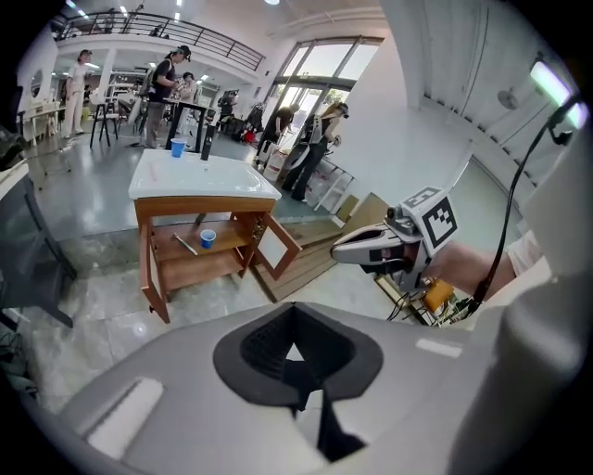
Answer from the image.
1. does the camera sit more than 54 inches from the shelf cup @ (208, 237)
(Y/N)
N.
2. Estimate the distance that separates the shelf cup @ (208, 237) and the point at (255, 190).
Around 34.9 centimeters.
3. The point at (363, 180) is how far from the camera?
Around 212.3 centimeters.
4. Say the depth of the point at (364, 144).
Around 201.1 centimeters.
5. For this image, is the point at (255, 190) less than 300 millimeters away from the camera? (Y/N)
N.
